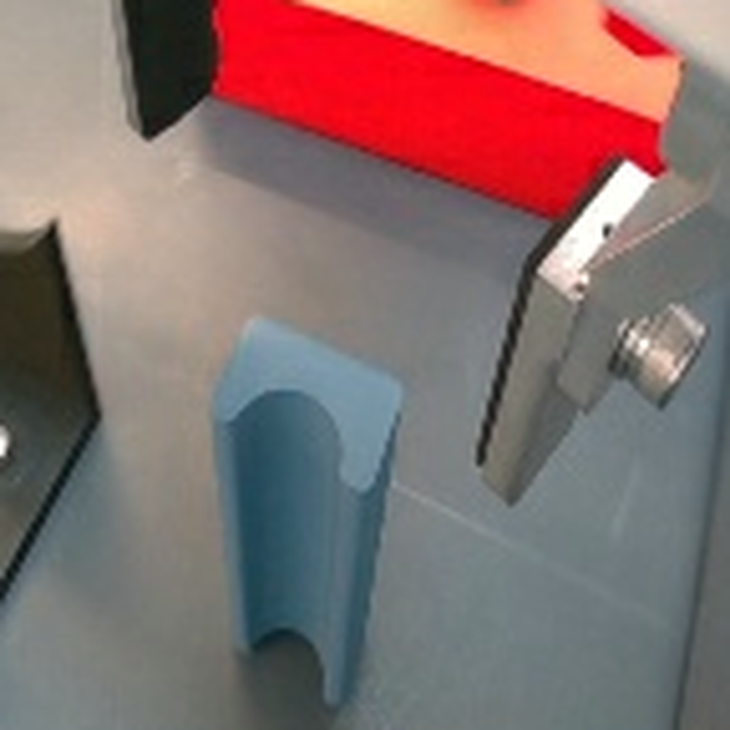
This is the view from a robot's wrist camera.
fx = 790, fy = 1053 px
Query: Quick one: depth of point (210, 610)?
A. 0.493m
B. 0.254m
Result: B
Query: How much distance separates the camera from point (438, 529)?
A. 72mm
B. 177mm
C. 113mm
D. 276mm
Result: D
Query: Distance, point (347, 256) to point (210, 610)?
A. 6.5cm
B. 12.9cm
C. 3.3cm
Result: B
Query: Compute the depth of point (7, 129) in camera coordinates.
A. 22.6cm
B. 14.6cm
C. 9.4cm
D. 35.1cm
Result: D
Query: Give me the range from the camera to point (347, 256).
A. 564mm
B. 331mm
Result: B
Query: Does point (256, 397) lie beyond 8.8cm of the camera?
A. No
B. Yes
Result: B
